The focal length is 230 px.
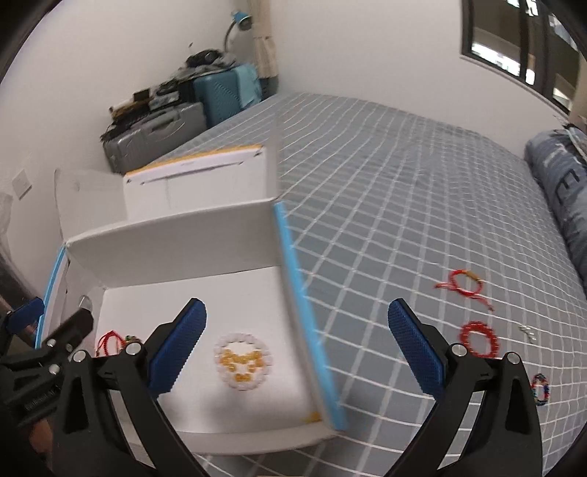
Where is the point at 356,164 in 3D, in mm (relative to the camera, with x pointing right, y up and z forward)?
(155, 204, 585)

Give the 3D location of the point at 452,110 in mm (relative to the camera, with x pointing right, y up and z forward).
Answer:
(717, 604, 756)

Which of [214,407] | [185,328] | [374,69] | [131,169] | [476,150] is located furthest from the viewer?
[374,69]

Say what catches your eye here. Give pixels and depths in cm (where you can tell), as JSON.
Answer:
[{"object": "grey suitcase", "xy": [154, 135], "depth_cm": 65.5}, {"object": "teal suitcase", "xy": [228, 91], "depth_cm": 85.8}, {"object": "red bead bracelet", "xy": [479, 339]}, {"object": "pale pink bead bracelet", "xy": [243, 361]}, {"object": "multicoloured bead bracelet", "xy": [539, 389]}, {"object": "grey checked bed", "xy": [385, 205], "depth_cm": 45.0}]

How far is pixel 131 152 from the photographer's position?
23.51 inches

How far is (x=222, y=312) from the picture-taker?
27.3 cm

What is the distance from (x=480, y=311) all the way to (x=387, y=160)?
0.497 meters

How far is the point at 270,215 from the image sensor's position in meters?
0.256

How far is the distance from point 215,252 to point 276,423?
0.726ft

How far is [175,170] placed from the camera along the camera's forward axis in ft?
1.347

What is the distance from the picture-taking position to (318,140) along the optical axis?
2.308 ft

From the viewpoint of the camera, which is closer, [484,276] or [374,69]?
[484,276]

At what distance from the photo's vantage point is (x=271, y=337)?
25.2 centimetres

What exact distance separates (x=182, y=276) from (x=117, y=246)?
4.30 inches

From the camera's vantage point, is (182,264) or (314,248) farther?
(314,248)

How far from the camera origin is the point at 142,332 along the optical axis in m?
0.240

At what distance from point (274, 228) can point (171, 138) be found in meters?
0.767

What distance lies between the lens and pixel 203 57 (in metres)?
0.737
